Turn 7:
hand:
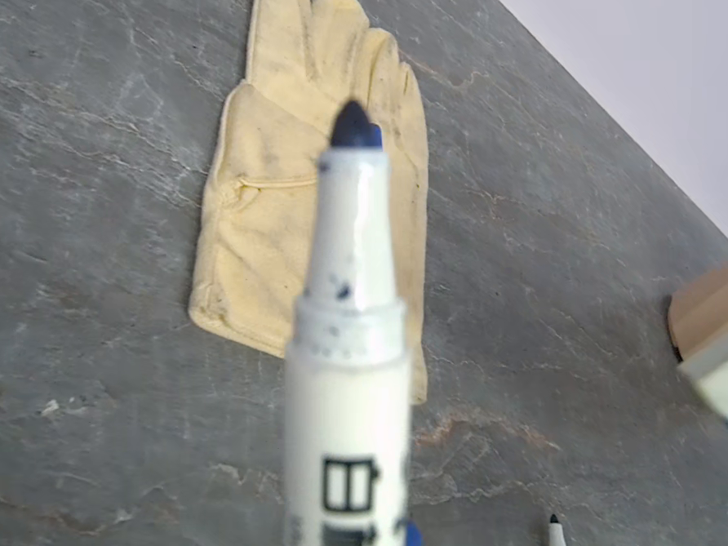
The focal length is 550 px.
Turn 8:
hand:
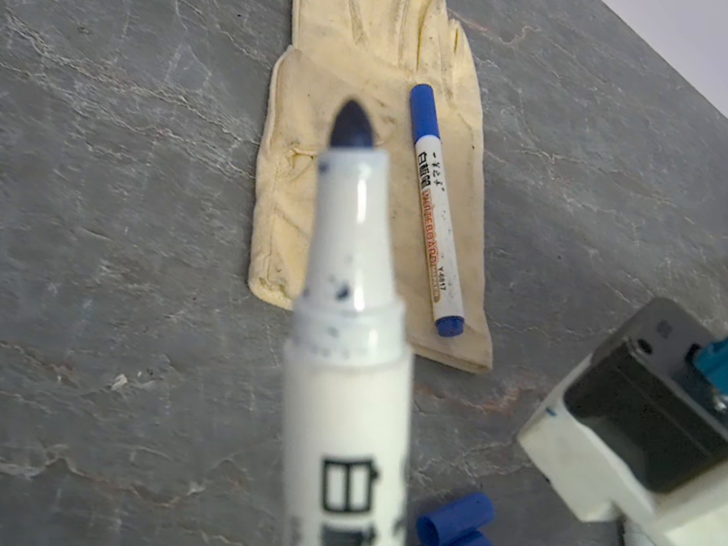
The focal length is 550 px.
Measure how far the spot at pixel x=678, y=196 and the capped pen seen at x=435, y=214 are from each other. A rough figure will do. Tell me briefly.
Around 0.31 m.
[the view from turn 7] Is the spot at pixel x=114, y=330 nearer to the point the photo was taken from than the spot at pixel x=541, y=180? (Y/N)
Y
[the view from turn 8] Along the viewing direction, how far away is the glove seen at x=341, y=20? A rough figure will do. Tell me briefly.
The depth is 0.31 m.
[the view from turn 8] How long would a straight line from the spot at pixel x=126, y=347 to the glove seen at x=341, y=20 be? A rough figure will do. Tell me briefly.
It comes to 0.21 m.
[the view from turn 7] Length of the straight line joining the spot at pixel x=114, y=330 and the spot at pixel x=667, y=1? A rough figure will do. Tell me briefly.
My estimate is 0.58 m.
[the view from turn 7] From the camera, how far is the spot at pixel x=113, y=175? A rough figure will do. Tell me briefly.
0.23 m or so.
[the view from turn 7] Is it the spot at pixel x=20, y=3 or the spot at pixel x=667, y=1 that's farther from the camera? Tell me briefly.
the spot at pixel x=667, y=1
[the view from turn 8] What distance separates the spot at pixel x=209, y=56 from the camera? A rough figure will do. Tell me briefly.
Close to 0.26 m.
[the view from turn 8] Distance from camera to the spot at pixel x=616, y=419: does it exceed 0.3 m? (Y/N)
N
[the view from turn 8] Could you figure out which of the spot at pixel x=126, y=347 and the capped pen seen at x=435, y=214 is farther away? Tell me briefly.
That would be the capped pen seen at x=435, y=214.
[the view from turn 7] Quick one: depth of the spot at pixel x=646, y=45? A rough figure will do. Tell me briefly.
The spot at pixel x=646, y=45 sits about 0.59 m away.
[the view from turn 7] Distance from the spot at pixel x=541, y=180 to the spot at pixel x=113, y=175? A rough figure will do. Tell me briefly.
Estimated: 0.35 m.
